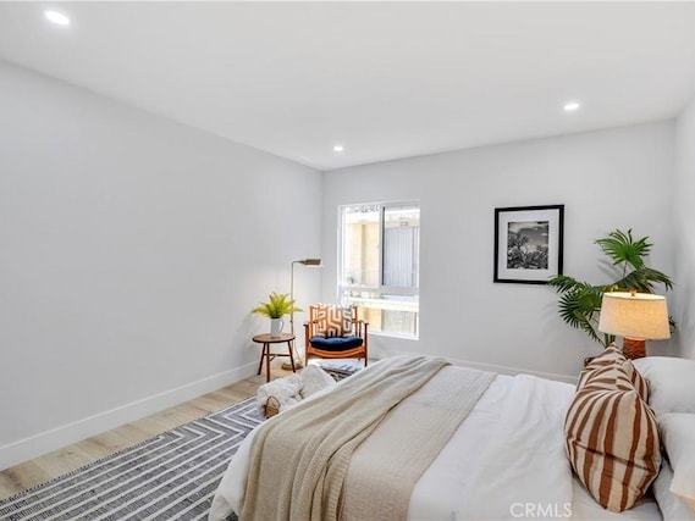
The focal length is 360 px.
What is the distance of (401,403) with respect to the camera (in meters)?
2.06

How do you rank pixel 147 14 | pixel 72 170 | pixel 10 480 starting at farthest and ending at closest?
pixel 72 170 > pixel 10 480 > pixel 147 14

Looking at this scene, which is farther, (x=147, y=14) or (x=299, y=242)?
(x=299, y=242)

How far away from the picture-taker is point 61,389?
2630 millimetres

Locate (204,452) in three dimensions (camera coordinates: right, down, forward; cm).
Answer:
(-100, 134, 255)

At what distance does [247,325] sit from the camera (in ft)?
13.6

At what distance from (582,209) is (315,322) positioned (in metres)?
3.06

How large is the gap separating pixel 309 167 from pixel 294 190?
0.47 meters

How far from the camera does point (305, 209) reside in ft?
16.4

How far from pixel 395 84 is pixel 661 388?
234cm

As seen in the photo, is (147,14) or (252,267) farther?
(252,267)

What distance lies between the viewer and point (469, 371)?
262 cm

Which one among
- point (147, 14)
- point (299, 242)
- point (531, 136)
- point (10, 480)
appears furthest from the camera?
point (299, 242)

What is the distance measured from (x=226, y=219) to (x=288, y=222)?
99 centimetres

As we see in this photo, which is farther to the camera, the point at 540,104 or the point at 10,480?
the point at 540,104

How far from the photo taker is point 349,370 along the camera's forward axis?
415 centimetres

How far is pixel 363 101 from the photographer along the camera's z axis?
9.51 feet

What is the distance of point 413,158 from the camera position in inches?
179

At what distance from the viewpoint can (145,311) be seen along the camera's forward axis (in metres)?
3.15

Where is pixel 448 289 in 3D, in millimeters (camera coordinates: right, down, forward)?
(1201, 347, 4299)

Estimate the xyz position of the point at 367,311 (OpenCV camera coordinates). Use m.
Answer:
(0.27, 0.71, 5.06)

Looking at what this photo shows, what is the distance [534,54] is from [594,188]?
1.95 metres

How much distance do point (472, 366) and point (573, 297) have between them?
135 centimetres
